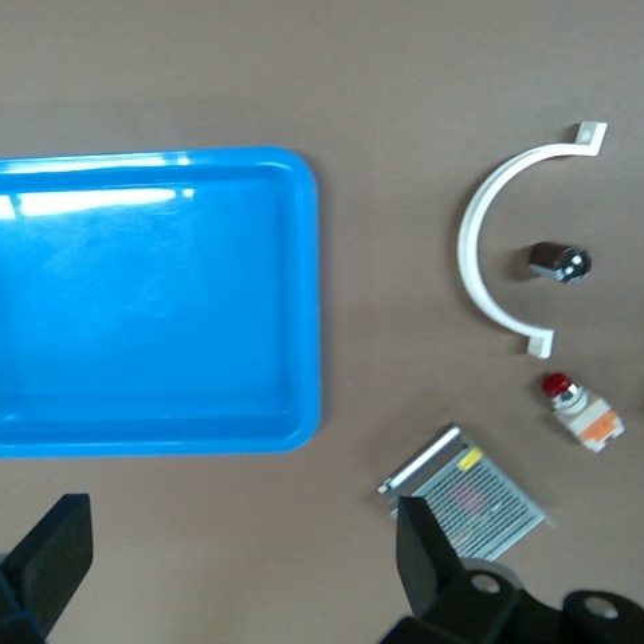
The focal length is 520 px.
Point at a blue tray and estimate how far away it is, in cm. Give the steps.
Pixel: (125, 298)
Edges: (112, 155), (123, 454)
Size in the image = sqrt((123 - 112)**2 + (454 - 155)**2) = 299 px
Real size ~ 26.2 cm
Distance from the camera = focal length * real size / size in the image = 520 * 26.2 / 299 = 45.6 cm
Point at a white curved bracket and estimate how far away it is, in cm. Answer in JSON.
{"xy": [589, 134], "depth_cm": 41.3}
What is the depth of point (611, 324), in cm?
47.2
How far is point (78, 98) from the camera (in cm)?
42.6
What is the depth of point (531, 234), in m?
0.452
